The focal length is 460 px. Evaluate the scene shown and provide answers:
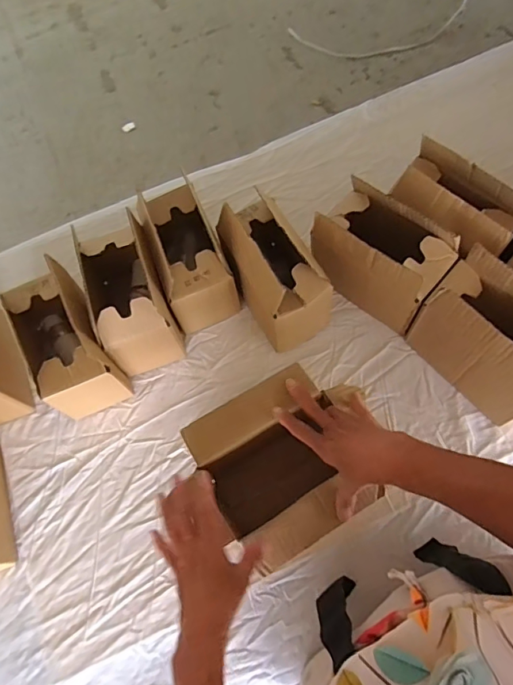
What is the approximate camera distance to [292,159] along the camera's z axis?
88.2 cm

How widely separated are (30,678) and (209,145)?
1.828 meters

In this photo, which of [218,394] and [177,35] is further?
[177,35]

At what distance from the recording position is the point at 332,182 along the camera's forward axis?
874 mm

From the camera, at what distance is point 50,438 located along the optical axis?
2.267 ft

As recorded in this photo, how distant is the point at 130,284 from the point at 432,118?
68.0 cm

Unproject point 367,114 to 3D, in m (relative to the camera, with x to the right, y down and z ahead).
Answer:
(0.226, -0.465, 0.941)

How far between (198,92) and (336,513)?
209.0cm

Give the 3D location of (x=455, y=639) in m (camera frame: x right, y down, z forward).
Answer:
(0.113, 0.169, 0.263)

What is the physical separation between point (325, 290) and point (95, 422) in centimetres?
39.6

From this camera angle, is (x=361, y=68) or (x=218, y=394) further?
(x=361, y=68)

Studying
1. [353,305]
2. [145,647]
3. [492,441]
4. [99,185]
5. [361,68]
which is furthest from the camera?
[361,68]

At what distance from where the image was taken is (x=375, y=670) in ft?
0.919

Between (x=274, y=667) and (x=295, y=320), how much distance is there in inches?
17.03

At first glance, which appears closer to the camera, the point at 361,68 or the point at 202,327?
the point at 202,327

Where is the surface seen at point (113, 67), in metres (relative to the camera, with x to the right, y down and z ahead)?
(-0.677, -1.296, 2.175)

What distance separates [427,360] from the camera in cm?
68.5

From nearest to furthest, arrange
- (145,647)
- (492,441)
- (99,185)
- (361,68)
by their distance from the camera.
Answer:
(145,647)
(492,441)
(99,185)
(361,68)

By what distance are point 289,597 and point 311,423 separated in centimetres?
24.1

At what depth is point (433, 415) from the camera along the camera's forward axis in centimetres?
66.3

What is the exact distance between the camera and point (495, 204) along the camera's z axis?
0.653 metres

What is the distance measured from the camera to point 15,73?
7.241 ft

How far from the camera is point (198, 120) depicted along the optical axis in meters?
2.011
